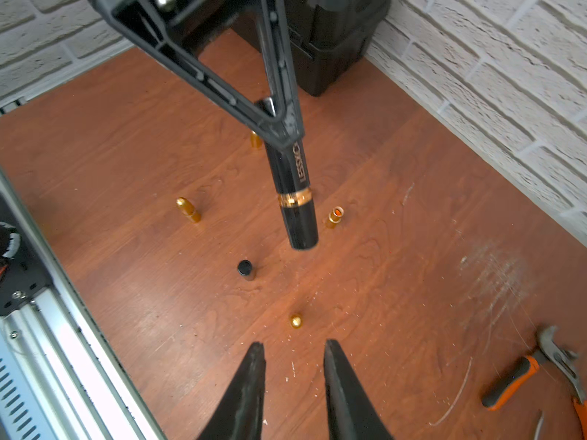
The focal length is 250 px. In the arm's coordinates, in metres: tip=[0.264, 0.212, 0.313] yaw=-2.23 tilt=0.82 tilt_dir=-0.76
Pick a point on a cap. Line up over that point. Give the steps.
Cap: at (301, 228)
Where the gripper would land: (278, 324)
Error right in the picture ≈ 0.004 m
Error up in the picture ≈ 0.060 m
Picture right, in the arm's axes = (cos(yaw), sin(yaw)) = (cos(-2.23), sin(-2.23)) = (-0.612, -0.790)
Picture up, in the arm's axes = (-sin(yaw), cos(yaw)) = (0.790, -0.612)
Move = error right × picture right + error up × picture up = 0.004 × (-0.612, -0.790) + 0.060 × (0.790, -0.612) = (0.045, -0.040) m
New position = tip + move = (0.264, 0.212) + (0.045, -0.040) = (0.309, 0.172) m
Length of the move = √(0.045² + (-0.040)²) = 0.060 m
Lined up before the move (within 0.02 m)? 0.060 ≥ 0.02, so no
